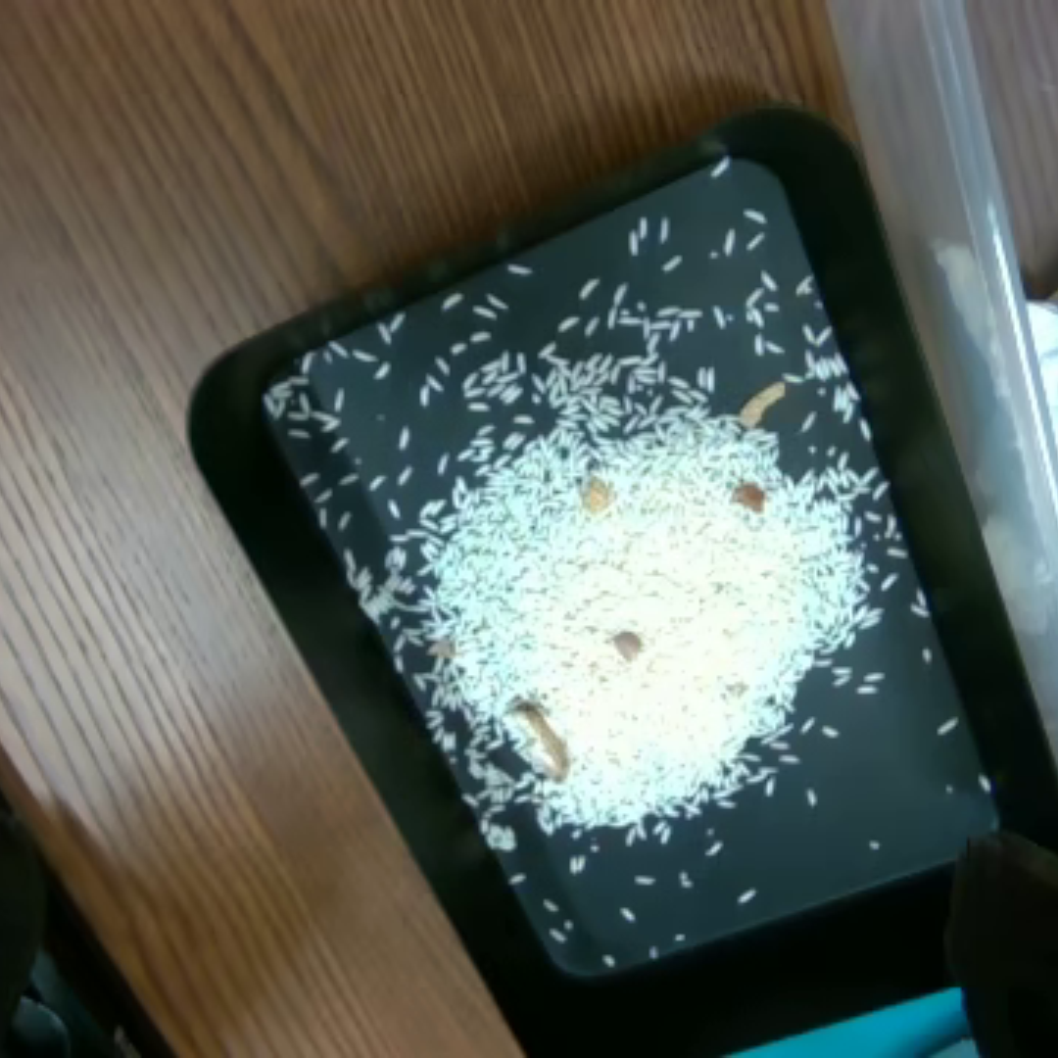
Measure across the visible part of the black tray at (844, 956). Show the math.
Actual span ≈ 20.9 cm
Edges: (368, 766), (964, 494)
Apparent span = sqrt((964 - 368)^2 + (766 - 494)^2) = 655 px
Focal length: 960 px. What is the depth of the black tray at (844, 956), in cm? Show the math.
Distance = focal length * actual span / apparent span = 960 * 20.9 / 655 = 30.6 cm
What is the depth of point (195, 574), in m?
0.32
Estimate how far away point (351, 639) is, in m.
0.32
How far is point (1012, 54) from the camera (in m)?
0.26
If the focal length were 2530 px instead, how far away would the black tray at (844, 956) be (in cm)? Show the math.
Distance = focal length * actual span / apparent span = 2530 * 20.9 / 655 = 80.7 cm
